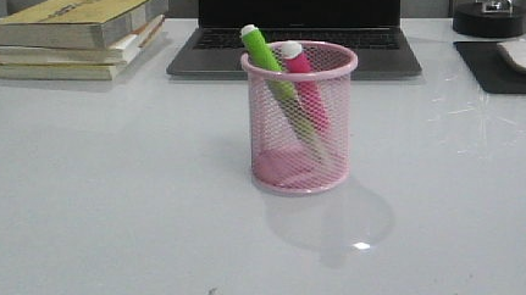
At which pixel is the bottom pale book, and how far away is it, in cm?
(106, 72), 70.6 cm
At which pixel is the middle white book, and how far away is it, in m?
(121, 50), 0.714 m
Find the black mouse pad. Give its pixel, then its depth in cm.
(498, 72), 72.2 cm
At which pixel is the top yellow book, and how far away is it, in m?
(83, 21), 0.703 m
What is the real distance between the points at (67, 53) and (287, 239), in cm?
43.3
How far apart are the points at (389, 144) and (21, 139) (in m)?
0.346
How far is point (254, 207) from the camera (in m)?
0.454
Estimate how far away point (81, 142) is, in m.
0.561
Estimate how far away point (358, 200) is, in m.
0.461
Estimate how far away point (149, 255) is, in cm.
39.8
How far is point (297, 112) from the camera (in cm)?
43.6
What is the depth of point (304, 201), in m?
0.459
